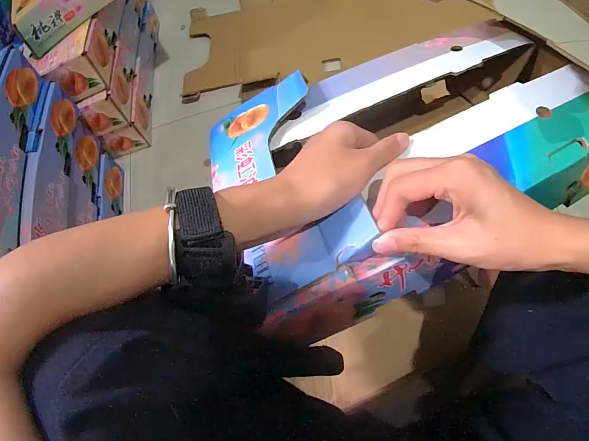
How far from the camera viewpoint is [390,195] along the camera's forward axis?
223mm

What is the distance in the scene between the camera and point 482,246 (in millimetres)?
195

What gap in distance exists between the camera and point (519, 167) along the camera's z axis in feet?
0.781

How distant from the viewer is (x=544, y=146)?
23.8 cm

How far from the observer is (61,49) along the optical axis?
18.60 inches

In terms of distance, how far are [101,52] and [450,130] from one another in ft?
1.883

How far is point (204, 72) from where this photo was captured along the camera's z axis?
0.752 meters

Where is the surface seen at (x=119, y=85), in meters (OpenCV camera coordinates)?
(-0.339, -0.230, 0.599)

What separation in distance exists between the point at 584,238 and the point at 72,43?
2.262 feet

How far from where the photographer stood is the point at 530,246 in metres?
0.183

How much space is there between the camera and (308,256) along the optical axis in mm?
261

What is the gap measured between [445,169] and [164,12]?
0.981 metres

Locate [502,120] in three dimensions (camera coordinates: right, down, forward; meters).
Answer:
(0.171, -0.082, 0.264)

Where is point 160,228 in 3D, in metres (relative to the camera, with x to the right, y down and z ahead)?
(-0.073, 0.006, 0.189)

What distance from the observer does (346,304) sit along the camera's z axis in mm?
279
